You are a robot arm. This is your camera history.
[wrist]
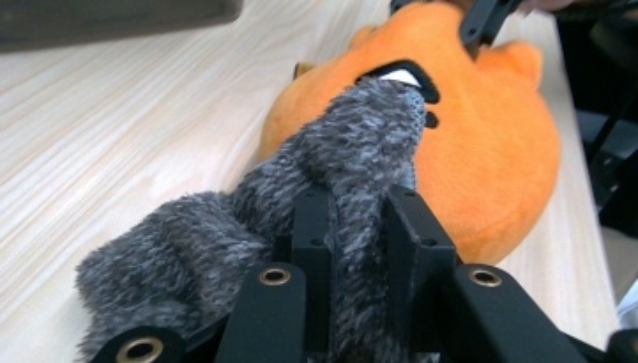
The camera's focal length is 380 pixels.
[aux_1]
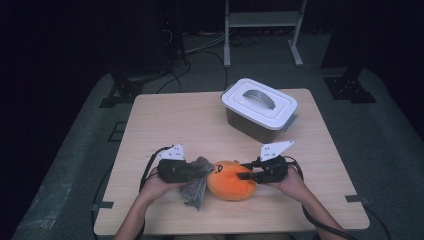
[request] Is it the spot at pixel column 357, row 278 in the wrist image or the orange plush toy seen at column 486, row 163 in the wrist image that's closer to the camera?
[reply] The spot at pixel column 357, row 278 in the wrist image.
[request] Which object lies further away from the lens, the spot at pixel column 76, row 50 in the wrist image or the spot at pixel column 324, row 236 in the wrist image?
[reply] The spot at pixel column 76, row 50 in the wrist image.
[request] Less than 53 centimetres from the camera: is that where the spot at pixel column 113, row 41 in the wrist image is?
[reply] Yes.
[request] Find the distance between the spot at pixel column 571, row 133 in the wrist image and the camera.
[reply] 29.9 centimetres.
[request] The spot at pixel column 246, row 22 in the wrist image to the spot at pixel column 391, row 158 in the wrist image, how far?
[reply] 27.3 centimetres.
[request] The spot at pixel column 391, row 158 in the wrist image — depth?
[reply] 10.0 centimetres.
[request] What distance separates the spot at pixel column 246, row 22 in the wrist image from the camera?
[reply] 32.7 centimetres.
